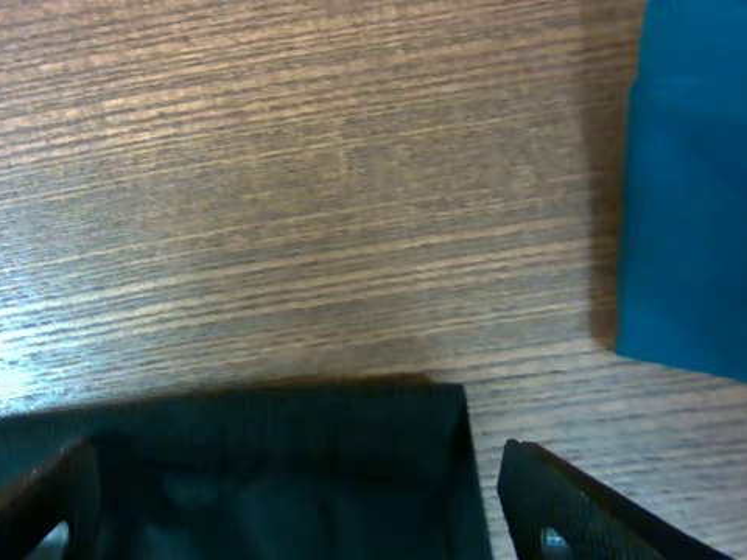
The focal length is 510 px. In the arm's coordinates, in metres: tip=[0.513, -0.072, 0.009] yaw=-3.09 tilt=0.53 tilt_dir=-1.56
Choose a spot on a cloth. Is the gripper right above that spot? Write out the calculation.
Cloth: pixel (716, 263)
Going straight down, the gripper lands at: (310, 442)
Error right in the picture ~ 0.085 m
Error up in the picture ~ 0.040 m
Picture right, in the arm's axes = (cos(yaw), sin(yaw)) = (cos(-3.09), sin(-3.09)) = (-0.999, -0.052)
Picture up, in the arm's axes = (-sin(yaw), cos(yaw)) = (0.052, -0.999)
Move = error right * picture right + error up * picture up = 0.085 * (-0.999, -0.052) + 0.040 * (0.052, -0.999) = (-0.083, -0.044) m
Goal = tip + move = (0.513, -0.072) + (-0.083, -0.044) = (0.430, -0.116) m
Length of the move = sqrt((-0.083)**2 + (-0.044)**2) = 0.094 m
Lined up (within 0.02 m)? 0.094 >= 0.02, so no
